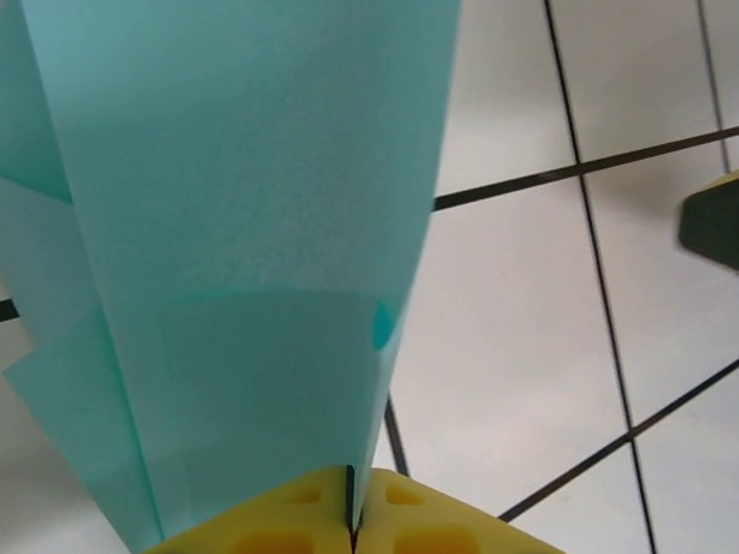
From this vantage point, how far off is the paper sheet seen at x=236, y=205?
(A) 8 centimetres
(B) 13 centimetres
(B)

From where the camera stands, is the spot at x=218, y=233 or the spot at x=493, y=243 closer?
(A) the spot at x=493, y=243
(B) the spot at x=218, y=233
(B)

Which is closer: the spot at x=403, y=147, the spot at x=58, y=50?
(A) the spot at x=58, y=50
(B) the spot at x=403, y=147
(A)

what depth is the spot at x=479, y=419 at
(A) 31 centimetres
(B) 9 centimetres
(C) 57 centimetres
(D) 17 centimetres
(D)

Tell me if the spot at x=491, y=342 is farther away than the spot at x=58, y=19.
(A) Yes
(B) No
(A)

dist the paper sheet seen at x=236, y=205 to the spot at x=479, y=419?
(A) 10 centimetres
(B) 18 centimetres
(A)

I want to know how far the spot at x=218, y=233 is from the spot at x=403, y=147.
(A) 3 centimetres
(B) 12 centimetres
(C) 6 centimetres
(C)

